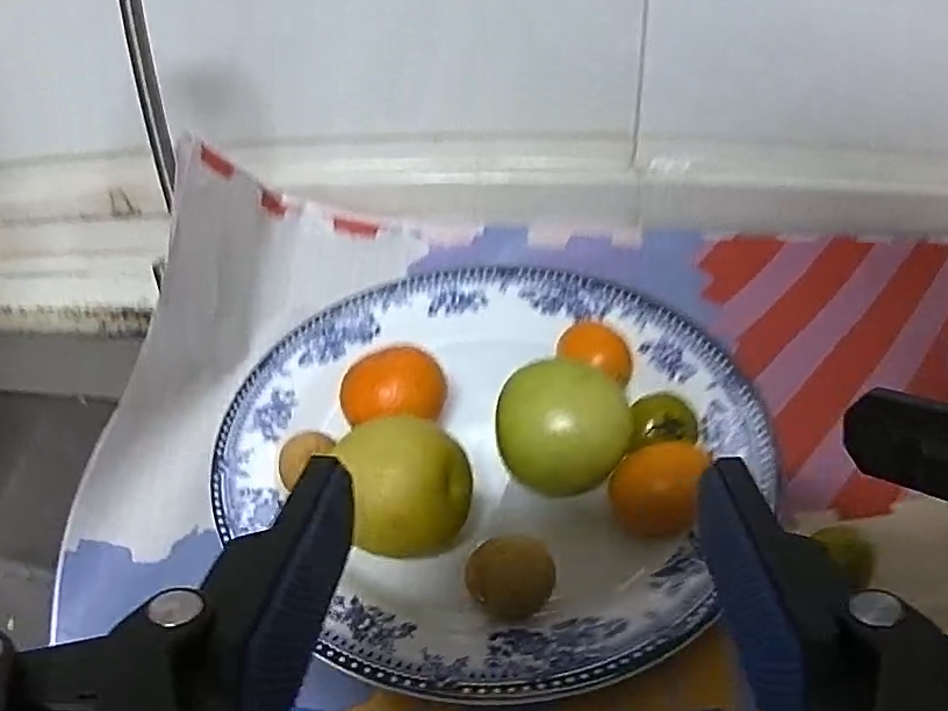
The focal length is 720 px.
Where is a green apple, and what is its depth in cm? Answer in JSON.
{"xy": [414, 482], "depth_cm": 21.6}
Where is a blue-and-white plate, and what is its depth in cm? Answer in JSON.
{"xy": [626, 603], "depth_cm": 21.5}
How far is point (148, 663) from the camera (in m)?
0.06
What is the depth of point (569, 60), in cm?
35.9
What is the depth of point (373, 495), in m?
0.21
